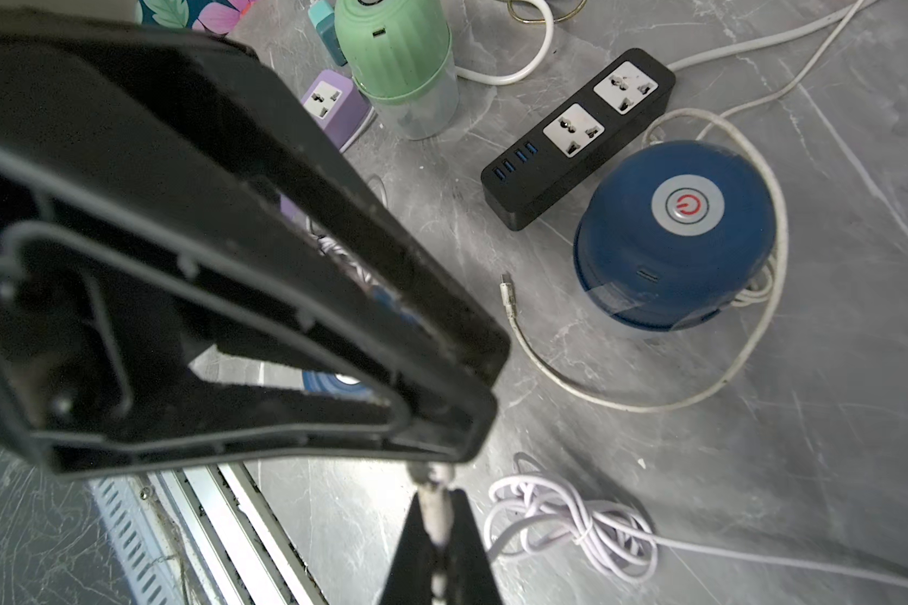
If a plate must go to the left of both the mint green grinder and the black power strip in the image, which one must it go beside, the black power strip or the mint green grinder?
The mint green grinder.

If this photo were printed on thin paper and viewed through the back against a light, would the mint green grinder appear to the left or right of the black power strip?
Right.

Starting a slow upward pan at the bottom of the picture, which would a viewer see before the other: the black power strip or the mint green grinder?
The black power strip.

